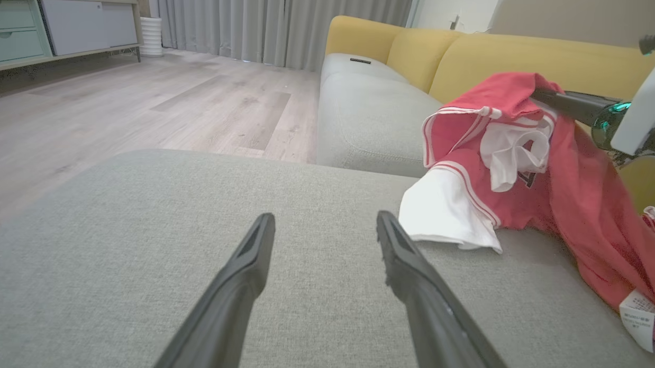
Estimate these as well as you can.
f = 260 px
Query: How far is the surface at x=566, y=311 from where the picture was taken (cm)? Answer in JSON.
Result: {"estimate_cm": 22.9}
Query: How far is the surface at x=246, y=12 from where the picture was taken (cm)? Answer in JSON.
Result: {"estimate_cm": 315.7}
Query: How far is the surface at x=164, y=8 from where the picture was taken (cm)? Answer in JSON.
Result: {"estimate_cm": 311.1}
Query: How far is the surface at x=46, y=268 from where the picture was taken (cm)? Answer in JSON.
Result: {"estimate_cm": 19.5}
